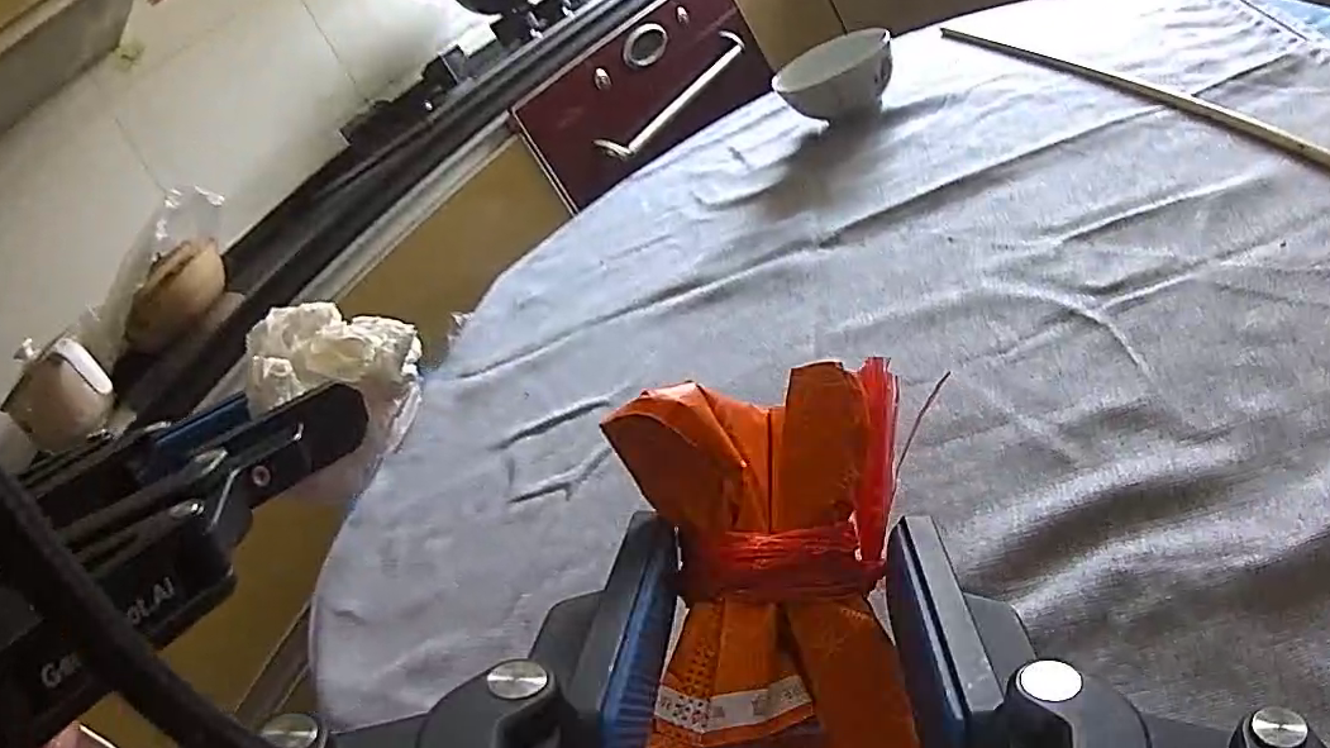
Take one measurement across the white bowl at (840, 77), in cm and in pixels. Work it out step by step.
Physical size ~ 10.4 cm
Edges: (777, 94), (892, 63)
Size in pixels = sqrt((892 - 777)**2 + (94 - 63)**2) = 119 px
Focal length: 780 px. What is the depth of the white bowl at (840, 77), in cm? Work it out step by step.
Depth = focal length * physical size / size in pixels = 780 * 10.4 / 119 = 68.2 cm
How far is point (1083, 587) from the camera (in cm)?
23.7
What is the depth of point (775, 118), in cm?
79.8
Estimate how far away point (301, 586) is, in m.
0.66
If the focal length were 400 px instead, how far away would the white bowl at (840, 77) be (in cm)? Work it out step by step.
Depth = focal length * physical size / size in pixels = 400 * 10.4 / 119 = 35.0 cm
